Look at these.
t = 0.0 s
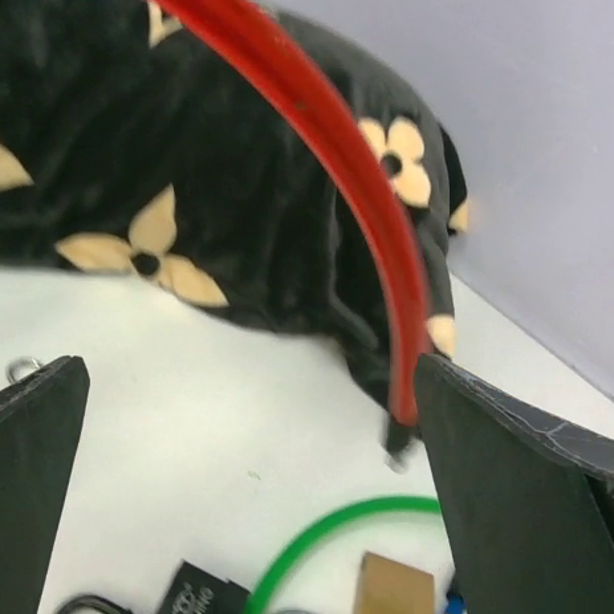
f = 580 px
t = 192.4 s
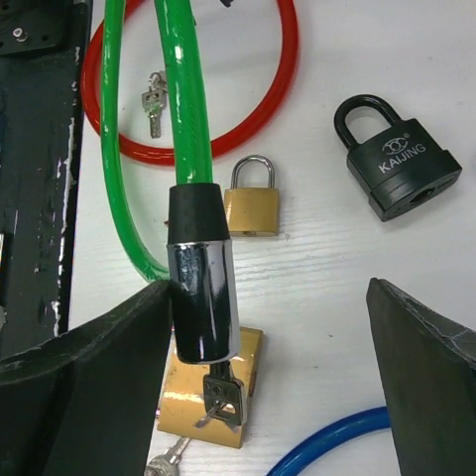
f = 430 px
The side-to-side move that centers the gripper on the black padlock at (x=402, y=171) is 0.079 meters right.
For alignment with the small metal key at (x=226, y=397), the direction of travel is left.
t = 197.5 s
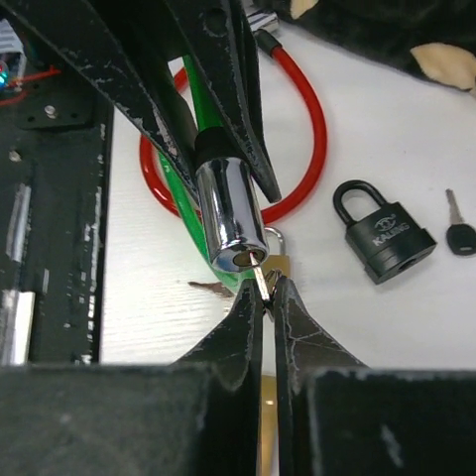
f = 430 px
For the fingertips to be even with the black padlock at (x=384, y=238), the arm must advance 0.127 meters.
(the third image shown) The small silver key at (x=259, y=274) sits 0.008 meters from the gripper's fingertips.
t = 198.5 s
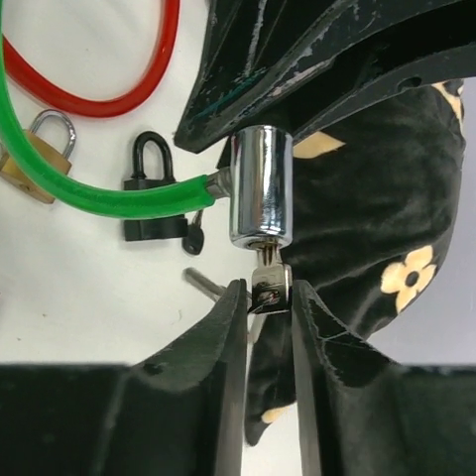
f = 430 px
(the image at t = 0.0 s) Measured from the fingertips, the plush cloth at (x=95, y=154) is 0.367 meters away.
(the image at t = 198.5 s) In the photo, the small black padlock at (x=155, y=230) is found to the left of the gripper.
